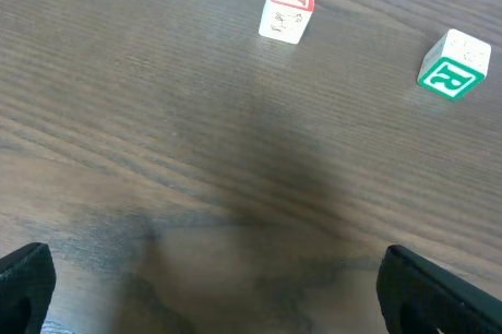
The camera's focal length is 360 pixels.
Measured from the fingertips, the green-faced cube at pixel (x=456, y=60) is 221 millimetres away.
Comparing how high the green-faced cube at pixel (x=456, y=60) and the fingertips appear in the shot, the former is higher.
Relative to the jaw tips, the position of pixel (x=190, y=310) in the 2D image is lower.
